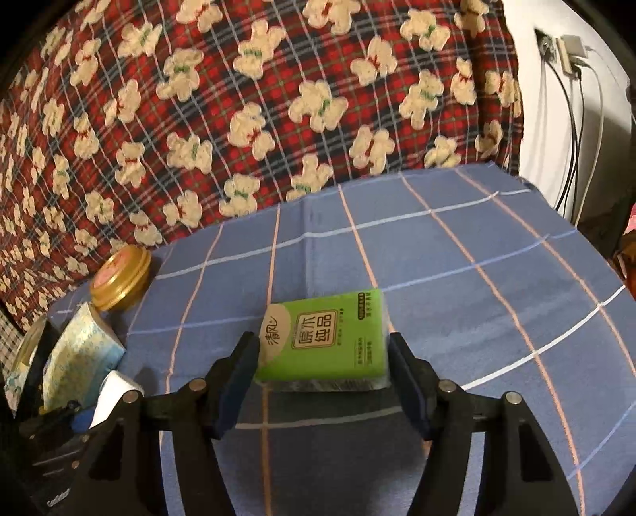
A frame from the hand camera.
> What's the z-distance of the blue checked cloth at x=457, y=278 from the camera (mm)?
171 millimetres
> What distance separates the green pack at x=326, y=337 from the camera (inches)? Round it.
4 inches
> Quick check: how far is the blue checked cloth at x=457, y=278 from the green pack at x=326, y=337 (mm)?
123 millimetres
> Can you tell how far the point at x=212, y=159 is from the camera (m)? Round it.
0.29 metres
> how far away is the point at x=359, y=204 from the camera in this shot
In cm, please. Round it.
28 centimetres
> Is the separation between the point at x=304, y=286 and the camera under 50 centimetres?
yep
